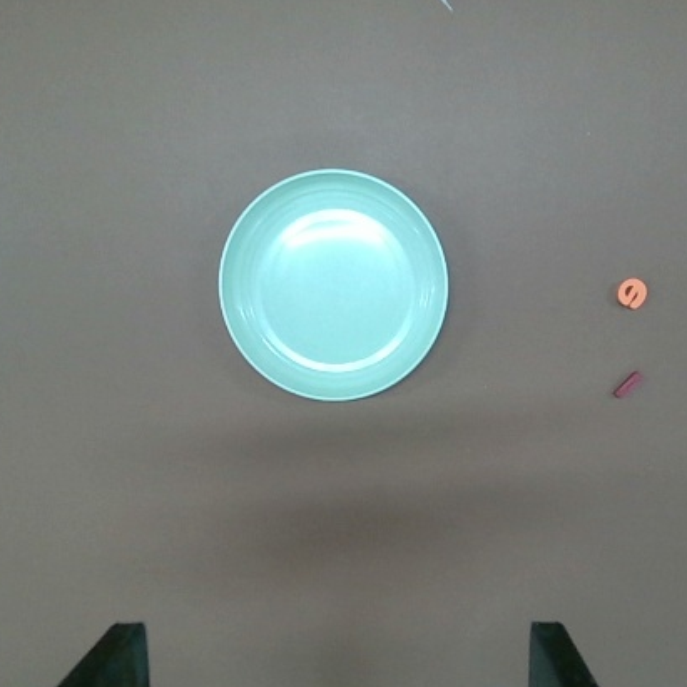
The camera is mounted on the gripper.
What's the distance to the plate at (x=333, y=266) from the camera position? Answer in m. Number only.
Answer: 0.571
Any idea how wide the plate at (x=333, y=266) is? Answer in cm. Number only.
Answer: 19.8
